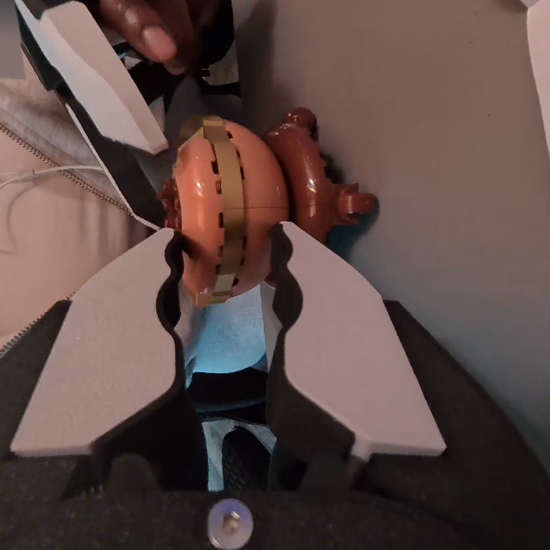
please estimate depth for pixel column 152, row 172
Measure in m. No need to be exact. 0.19
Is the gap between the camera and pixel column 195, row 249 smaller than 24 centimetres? Yes
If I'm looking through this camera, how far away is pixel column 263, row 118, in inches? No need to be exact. 9
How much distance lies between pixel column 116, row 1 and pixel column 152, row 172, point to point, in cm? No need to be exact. 8
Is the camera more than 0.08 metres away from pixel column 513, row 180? Yes
